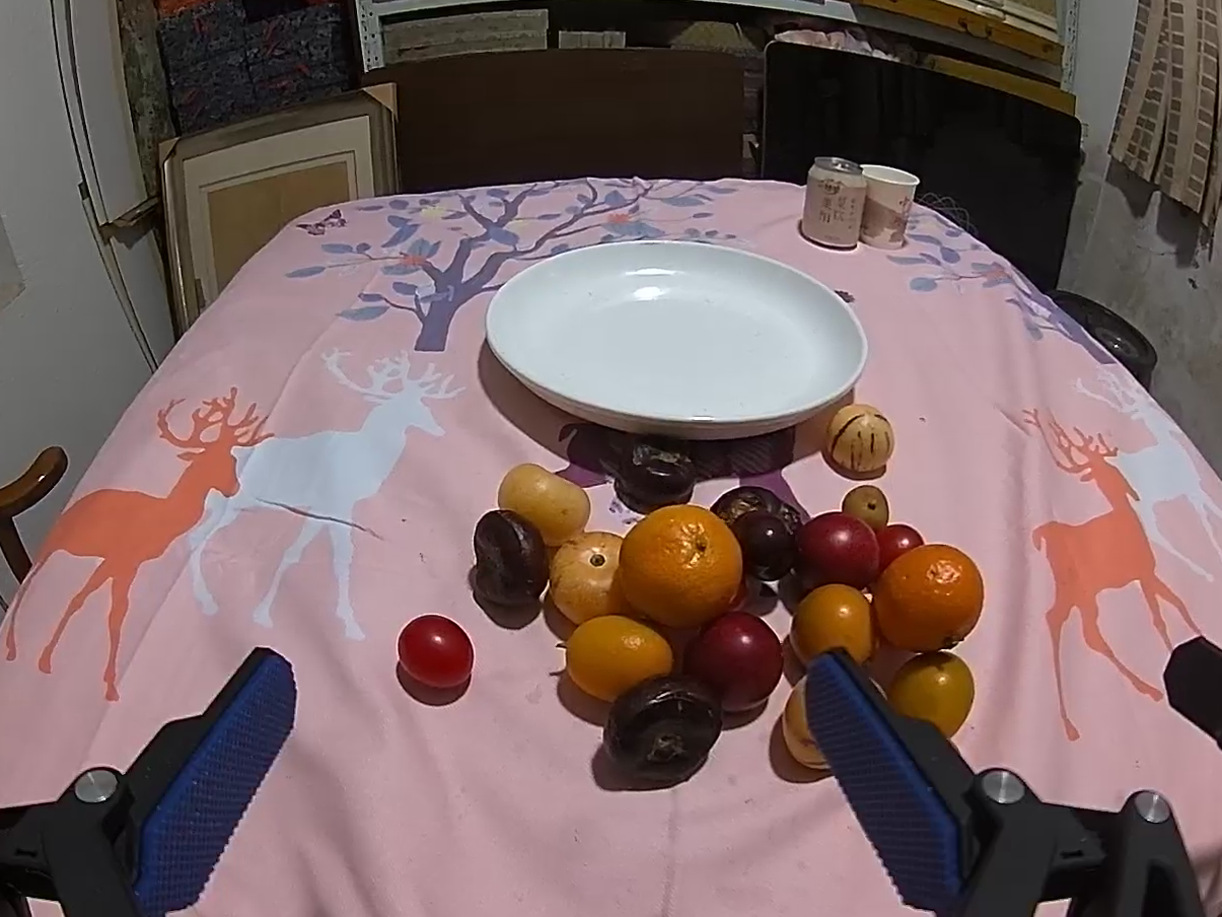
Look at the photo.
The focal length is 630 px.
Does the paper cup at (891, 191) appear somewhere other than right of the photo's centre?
No
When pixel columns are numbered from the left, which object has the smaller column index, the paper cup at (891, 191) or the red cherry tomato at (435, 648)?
The red cherry tomato
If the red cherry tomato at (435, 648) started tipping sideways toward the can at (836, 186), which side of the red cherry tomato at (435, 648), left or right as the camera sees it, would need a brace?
Right
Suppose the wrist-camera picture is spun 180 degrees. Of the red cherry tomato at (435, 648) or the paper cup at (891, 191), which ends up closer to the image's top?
The red cherry tomato
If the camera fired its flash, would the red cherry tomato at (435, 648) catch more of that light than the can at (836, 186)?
Yes
